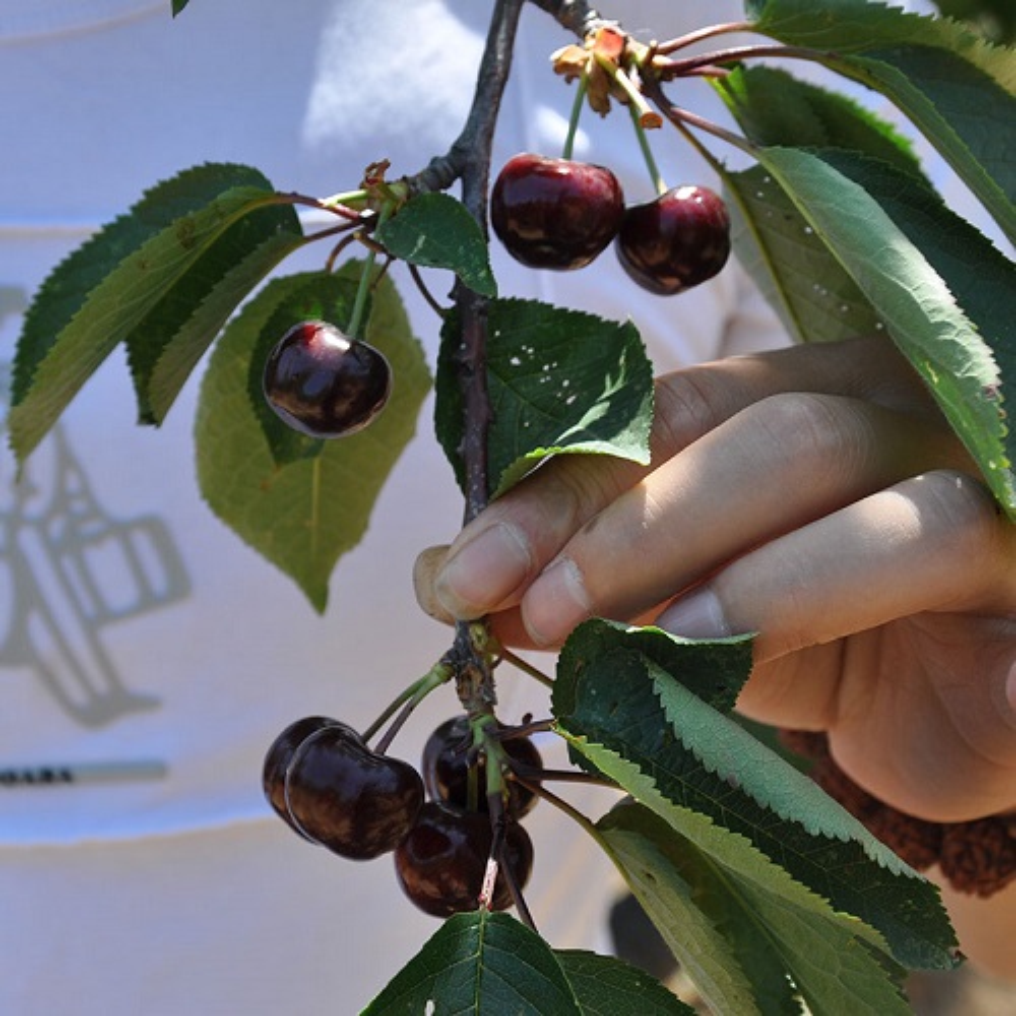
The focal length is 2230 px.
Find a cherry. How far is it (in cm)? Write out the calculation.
Location: (458, 860)
Endpoints: (395, 862), (531, 858)
Size in the image = sqrt((531 - 395)^2 + (862 - 858)^2) = 136 px
True size ≈ 2.3 cm
Distance = focal length * true size / size in the image = 2230 * 2.3 / 136 = 37.7 cm
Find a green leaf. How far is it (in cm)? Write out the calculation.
Location: (736, 789)
Endpoints: (561, 663), (951, 943)
Size in the image = sqrt((951 - 561)^2 + (943 - 663)^2) = 480 px
True size ≈ 7.8 cm
Distance = focal length * true size / size in the image = 2230 * 7.8 / 480 = 36.2 cm
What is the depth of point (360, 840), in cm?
38.0
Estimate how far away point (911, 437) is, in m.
0.440
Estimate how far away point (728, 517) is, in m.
0.416
